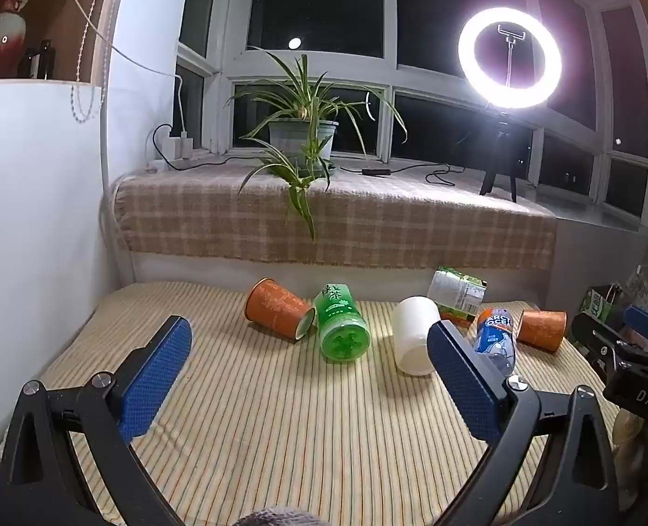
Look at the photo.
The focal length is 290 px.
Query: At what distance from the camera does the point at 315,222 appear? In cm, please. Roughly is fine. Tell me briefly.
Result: Close to 47 cm.
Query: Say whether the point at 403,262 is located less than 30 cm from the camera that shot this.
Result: No.
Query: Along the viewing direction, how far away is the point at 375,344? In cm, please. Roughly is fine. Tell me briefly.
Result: Somewhere near 41 cm.
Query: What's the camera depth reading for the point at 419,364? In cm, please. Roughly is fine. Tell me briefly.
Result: It's about 34 cm away.
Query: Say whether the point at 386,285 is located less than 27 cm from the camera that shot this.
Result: No.
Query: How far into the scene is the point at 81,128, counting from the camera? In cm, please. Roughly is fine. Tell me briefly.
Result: Roughly 31 cm from the viewpoint.
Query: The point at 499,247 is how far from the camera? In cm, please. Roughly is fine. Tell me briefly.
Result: I'd estimate 51 cm.
